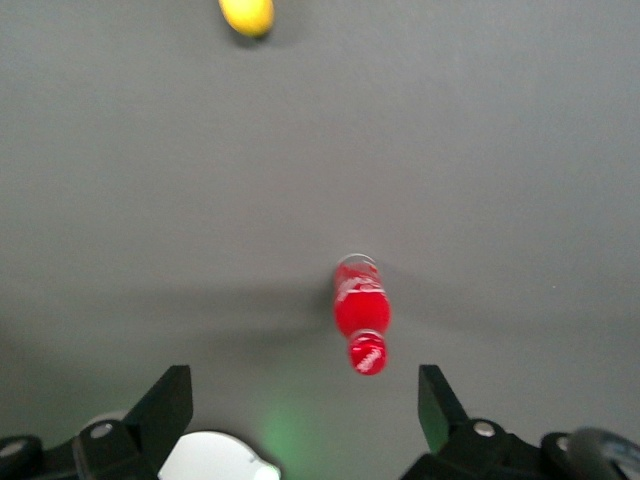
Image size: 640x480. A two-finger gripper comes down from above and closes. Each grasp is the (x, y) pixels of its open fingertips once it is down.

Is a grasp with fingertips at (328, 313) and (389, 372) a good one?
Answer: Yes

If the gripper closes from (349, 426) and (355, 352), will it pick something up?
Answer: No

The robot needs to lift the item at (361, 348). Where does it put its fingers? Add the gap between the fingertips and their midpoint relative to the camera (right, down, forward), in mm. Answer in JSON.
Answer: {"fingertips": [[333, 345], [395, 333]], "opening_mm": 48, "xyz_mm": [30, 75, 291]}

